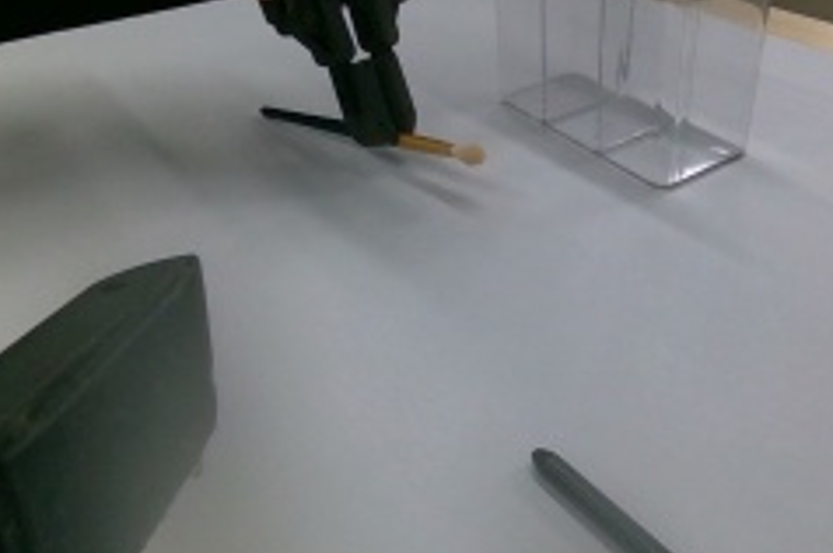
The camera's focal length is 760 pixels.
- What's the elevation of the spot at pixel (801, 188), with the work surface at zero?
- Its height is 0 millimetres.
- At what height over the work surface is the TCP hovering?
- The drop is 106 millimetres.
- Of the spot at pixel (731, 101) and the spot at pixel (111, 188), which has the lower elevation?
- It's the spot at pixel (111, 188).
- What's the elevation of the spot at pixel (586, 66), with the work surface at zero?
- Its height is 43 millimetres.
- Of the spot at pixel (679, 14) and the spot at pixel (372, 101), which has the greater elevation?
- It's the spot at pixel (679, 14).
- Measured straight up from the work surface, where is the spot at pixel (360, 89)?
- Its height is 42 millimetres.
